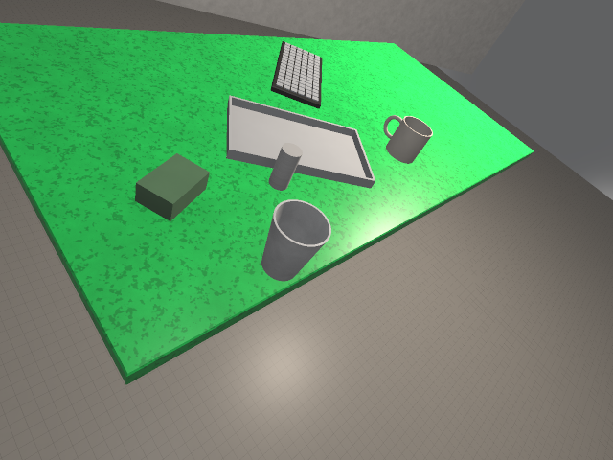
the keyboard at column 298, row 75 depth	96.6 centimeters.
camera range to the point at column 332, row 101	98.0 centimeters.
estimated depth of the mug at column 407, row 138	85.7 centimeters.
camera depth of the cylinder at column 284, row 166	62.3 centimeters.
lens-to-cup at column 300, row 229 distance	53.7 centimeters.
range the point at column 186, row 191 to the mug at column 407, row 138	55.2 centimeters.
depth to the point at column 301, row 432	122.6 centimeters.
